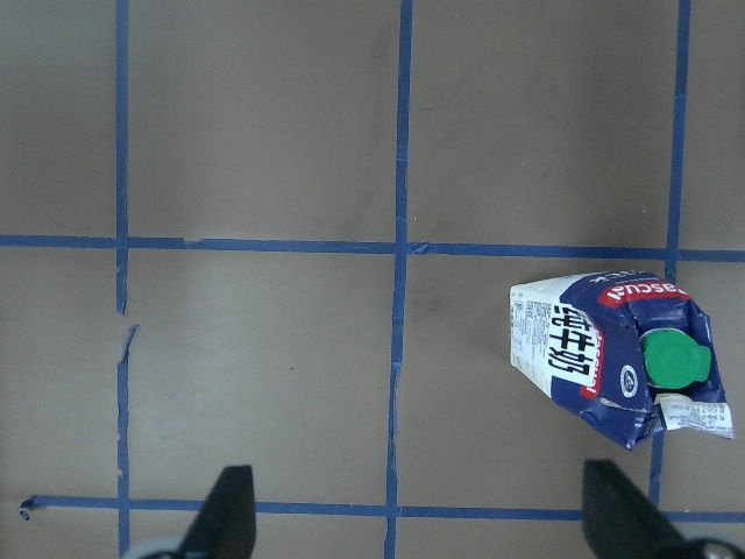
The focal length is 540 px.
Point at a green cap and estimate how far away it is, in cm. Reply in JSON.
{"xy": [676, 361], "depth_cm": 28.8}
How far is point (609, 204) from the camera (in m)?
0.47
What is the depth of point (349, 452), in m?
0.49
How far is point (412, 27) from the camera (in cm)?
45.9
